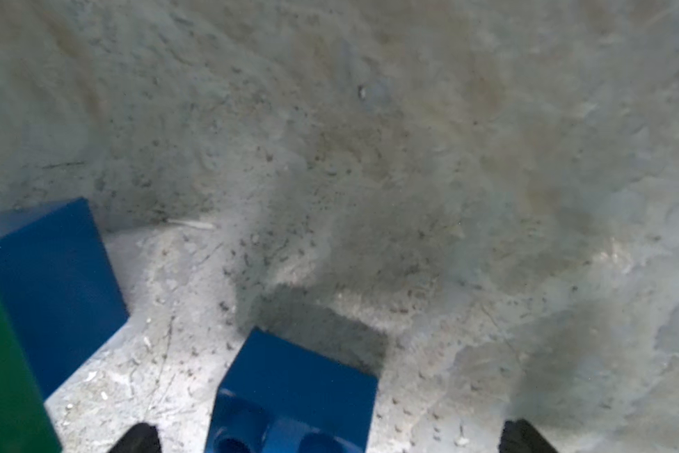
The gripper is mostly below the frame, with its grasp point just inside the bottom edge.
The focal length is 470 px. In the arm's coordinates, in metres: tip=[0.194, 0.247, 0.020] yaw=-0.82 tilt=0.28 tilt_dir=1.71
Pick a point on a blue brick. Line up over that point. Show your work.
Blue brick: at (293, 408)
Spot straight below the gripper: (325, 448)
Gap right in the picture ≈ -0.007 m
Gap up in the picture ≈ 0.008 m
Picture right, in the arm's axes = (cos(yaw), sin(yaw)) = (cos(-0.82), sin(-0.82)) = (0.682, -0.731)
Picture up, in the arm's axes = (-sin(yaw), cos(yaw)) = (0.731, 0.682)
Move = gap right × picture right + gap up × picture up = -0.007 × (0.682, -0.731) + 0.008 × (0.731, 0.682) = (0.001, 0.011) m
Target = tip + move = (0.194, 0.247) + (0.001, 0.011) = (0.195, 0.258) m
Length of the move = √(0.001² + 0.011²) = 0.011 m
Already lined up (within 0.02 m)? 0.011 < 0.02, so yes
